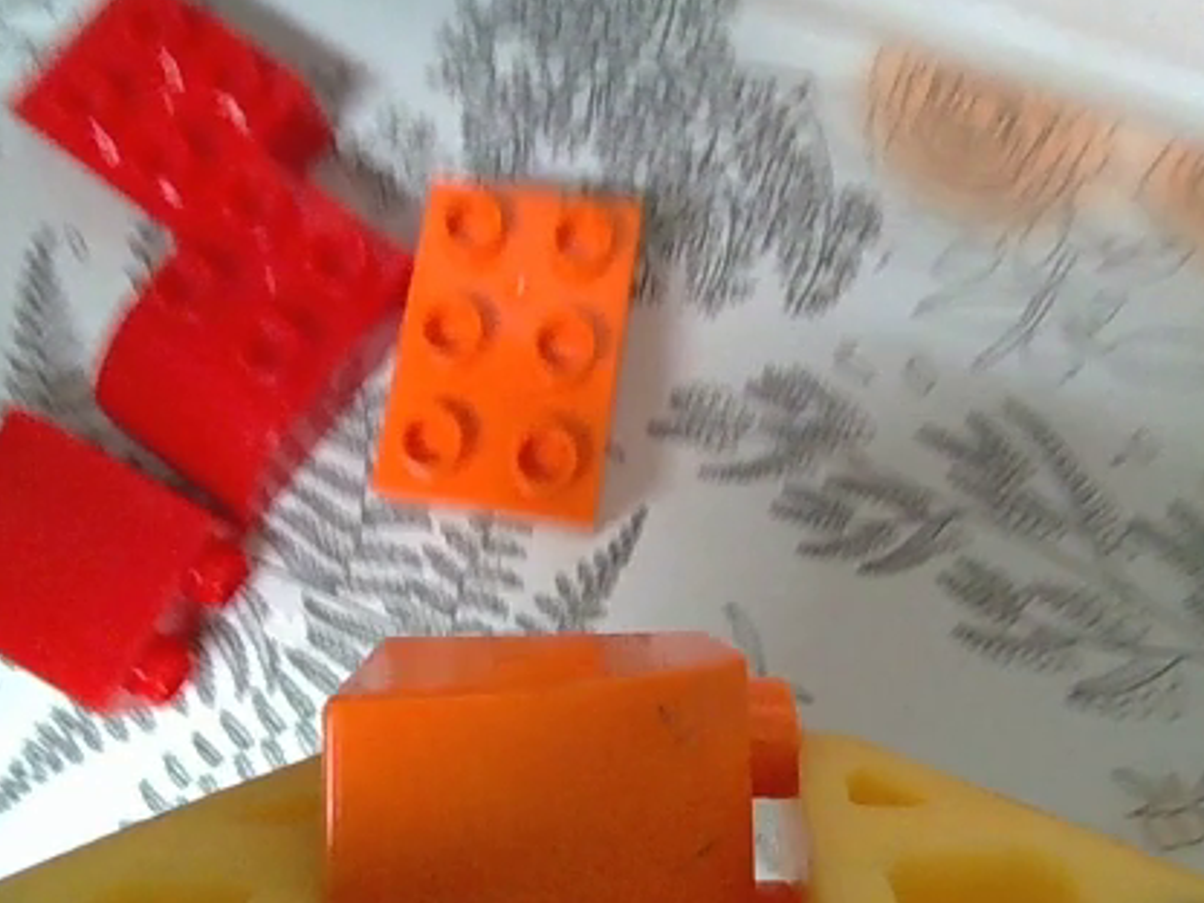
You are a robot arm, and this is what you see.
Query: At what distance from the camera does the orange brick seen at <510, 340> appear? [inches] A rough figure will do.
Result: 6
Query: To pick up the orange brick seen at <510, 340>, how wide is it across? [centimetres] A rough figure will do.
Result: 3
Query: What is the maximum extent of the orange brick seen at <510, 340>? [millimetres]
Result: 47
